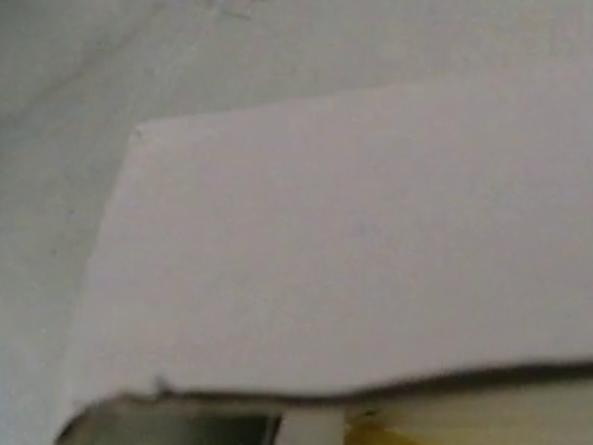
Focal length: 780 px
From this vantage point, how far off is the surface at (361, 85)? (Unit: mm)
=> 140
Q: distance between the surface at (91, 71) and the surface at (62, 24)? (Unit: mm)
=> 10
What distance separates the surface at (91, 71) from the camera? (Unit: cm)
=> 14.1
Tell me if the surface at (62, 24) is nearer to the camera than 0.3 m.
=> Yep
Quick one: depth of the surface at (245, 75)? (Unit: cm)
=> 14.1
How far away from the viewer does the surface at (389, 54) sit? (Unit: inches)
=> 5.5
